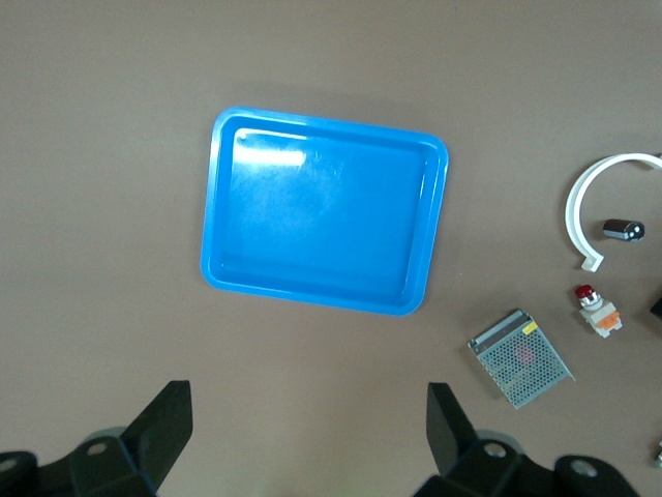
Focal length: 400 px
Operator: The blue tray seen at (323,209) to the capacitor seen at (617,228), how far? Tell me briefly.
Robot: Close to 42.5 cm.
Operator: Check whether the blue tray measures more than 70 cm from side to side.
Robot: no
